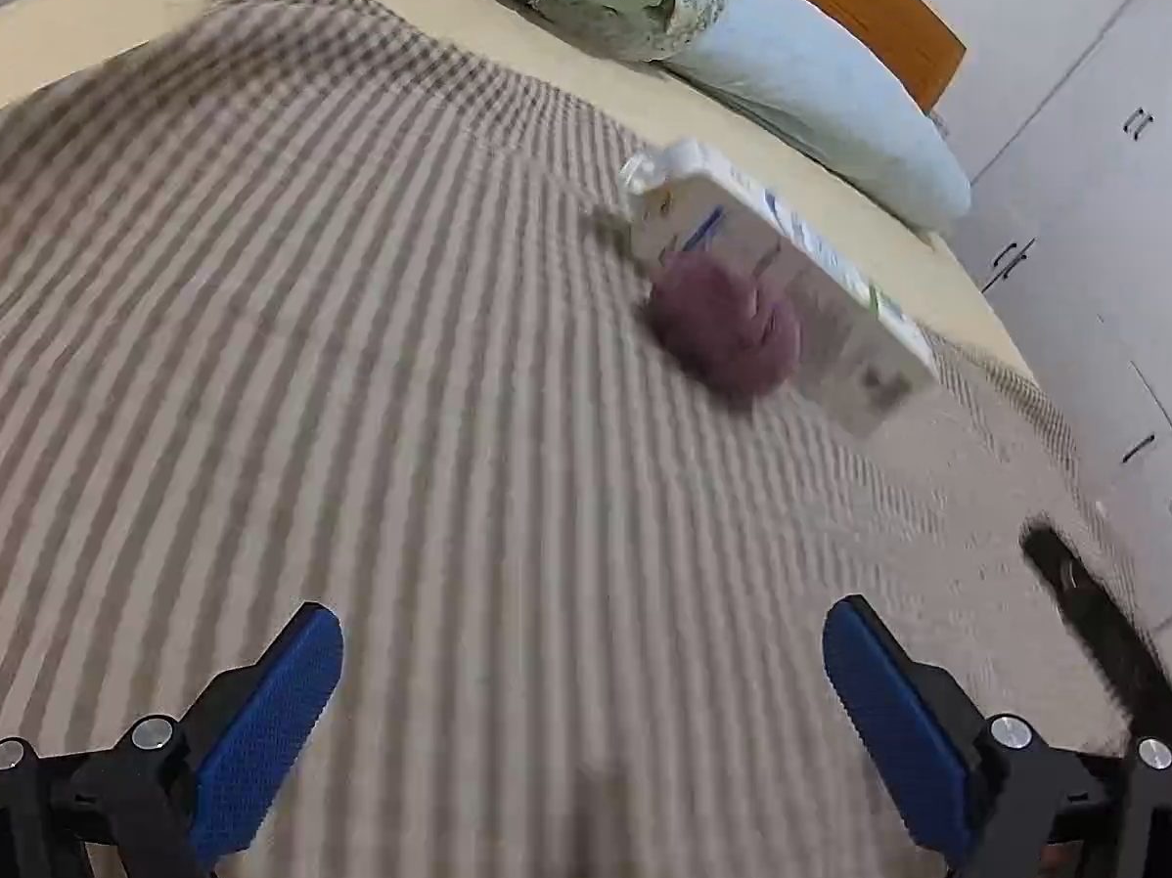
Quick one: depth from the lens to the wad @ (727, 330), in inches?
Maybe 10 inches.
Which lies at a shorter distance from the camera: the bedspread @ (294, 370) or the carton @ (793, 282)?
The bedspread is in front.
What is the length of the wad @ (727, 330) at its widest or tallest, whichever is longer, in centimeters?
Roughly 8 centimeters.
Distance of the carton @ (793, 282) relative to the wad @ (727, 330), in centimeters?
Roughly 8 centimeters in a straight line.
